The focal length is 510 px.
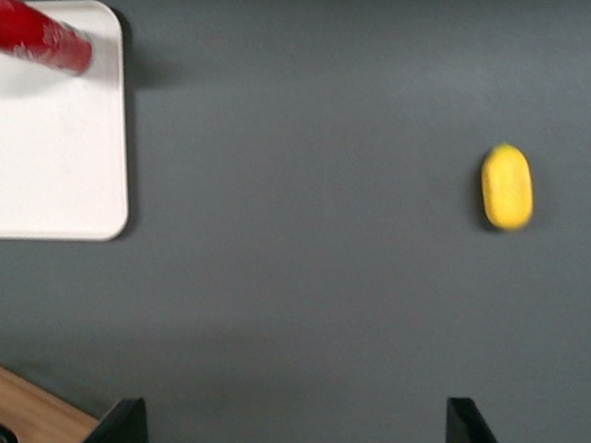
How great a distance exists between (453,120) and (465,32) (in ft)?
0.30

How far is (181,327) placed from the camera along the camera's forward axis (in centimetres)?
60.1

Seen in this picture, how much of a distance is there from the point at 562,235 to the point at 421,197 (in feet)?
0.53

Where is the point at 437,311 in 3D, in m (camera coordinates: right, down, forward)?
(0.160, 0.102, 0.565)

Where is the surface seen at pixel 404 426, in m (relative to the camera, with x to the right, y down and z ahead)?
(0.127, 0.240, 0.581)

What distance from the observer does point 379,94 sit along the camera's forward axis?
55.0 cm

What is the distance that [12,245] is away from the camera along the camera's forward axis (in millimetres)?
616

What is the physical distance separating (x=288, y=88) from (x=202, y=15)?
0.405 feet

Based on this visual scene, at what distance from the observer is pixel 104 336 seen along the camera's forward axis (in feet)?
2.01

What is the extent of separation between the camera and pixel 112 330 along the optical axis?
612 millimetres

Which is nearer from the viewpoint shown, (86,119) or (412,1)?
(412,1)

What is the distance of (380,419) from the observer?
58.4 centimetres

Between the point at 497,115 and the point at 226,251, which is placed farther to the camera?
the point at 226,251

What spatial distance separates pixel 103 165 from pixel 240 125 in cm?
16.5

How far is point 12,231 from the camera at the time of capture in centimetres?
61.4

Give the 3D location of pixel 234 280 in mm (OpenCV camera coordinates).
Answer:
(-70, 68, 588)

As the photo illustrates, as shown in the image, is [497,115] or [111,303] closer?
[497,115]

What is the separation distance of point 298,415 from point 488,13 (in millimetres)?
497

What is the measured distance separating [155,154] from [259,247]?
0.517ft

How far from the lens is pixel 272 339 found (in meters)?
0.59

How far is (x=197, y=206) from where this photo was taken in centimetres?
58.5
